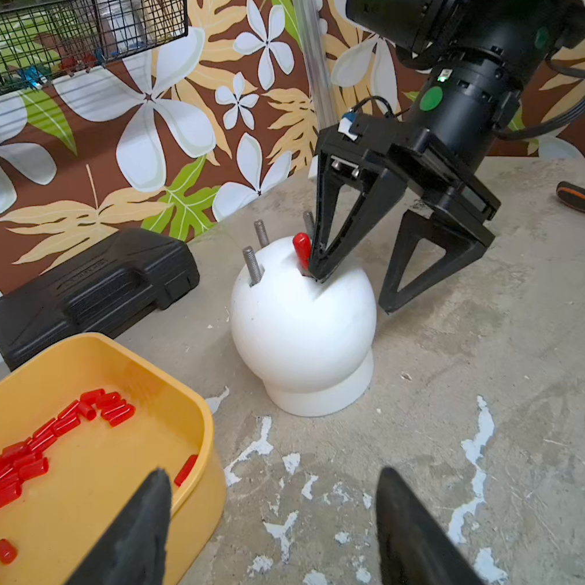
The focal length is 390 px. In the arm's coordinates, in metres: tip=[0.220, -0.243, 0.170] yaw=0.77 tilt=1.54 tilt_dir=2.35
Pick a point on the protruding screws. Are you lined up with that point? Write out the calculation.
Protruding screws: pixel (253, 267)
Going straight down, the gripper lands: below the image
Gap right in the image ≈ -0.026 m
Gap up in the image ≈ 0.190 m
Image right, in the arm's axes = (cos(yaw), sin(yaw)) = (cos(0.77), sin(0.77)) = (0.718, 0.696)
Image up, in the arm's axes = (-sin(yaw), cos(yaw)) = (-0.696, 0.718)
Move = gap right * image right + gap up * image up = -0.026 * (0.718, 0.696) + 0.190 * (-0.696, 0.718) = (-0.151, 0.118) m
Goal = tip + move = (0.220, -0.243) + (-0.151, 0.118) = (0.069, -0.125) m
Distance to move = sqrt((-0.151)^2 + 0.118^2) = 0.192 m
Lined up (within 0.02 m)? 0.192 >= 0.02, so no
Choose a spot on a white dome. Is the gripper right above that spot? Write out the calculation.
White dome: pixel (300, 339)
Going straight down, the gripper lands: below the image
Gap right in the image ≈ -0.003 m
Gap up in the image ≈ 0.153 m
Image right, in the arm's axes = (cos(yaw), sin(yaw)) = (cos(0.77), sin(0.77)) = (0.718, 0.696)
Image up, in the arm's axes = (-sin(yaw), cos(yaw)) = (-0.696, 0.718)
Move = gap right * image right + gap up * image up = -0.003 * (0.718, 0.696) + 0.153 * (-0.696, 0.718) = (-0.109, 0.108) m
Goal = tip + move = (0.220, -0.243) + (-0.109, 0.108) = (0.111, -0.135) m
Distance to move = sqrt((-0.109)^2 + 0.108^2) = 0.153 m
Lined up (within 0.02 m)? 0.153 >= 0.02, so no
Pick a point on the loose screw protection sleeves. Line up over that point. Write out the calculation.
Loose screw protection sleeves: pixel (25, 466)
Going straight down, the gripper lands: below the image
Gap right in the image ≈ -0.263 m
Gap up in the image ≈ 0.160 m
Image right, in the arm's axes = (cos(yaw), sin(yaw)) = (cos(0.77), sin(0.77)) = (0.718, 0.696)
Image up, in the arm's axes = (-sin(yaw), cos(yaw)) = (-0.696, 0.718)
Move = gap right * image right + gap up * image up = -0.263 * (0.718, 0.696) + 0.160 * (-0.696, 0.718) = (-0.300, -0.068) m
Goal = tip + move = (0.220, -0.243) + (-0.300, -0.068) = (-0.080, -0.311) m
Distance to move = sqrt((-0.300)^2 + (-0.068)^2) = 0.308 m
Lined up before moving (within 0.02 m)? 0.308 >= 0.02, so no
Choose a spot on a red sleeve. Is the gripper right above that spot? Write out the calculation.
Red sleeve: pixel (300, 248)
Going straight down, the gripper lands: below the image
Gap right in the image ≈ 0.011 m
Gap up in the image ≈ 0.186 m
Image right, in the arm's axes = (cos(yaw), sin(yaw)) = (cos(0.77), sin(0.77)) = (0.718, 0.696)
Image up, in the arm's axes = (-sin(yaw), cos(yaw)) = (-0.696, 0.718)
Move = gap right * image right + gap up * image up = 0.011 * (0.718, 0.696) + 0.186 * (-0.696, 0.718) = (-0.122, 0.141) m
Goal = tip + move = (0.220, -0.243) + (-0.122, 0.141) = (0.098, -0.102) m
Distance to move = sqrt((-0.122)^2 + 0.141^2) = 0.186 m
Lined up (within 0.02 m)? 0.186 >= 0.02, so no
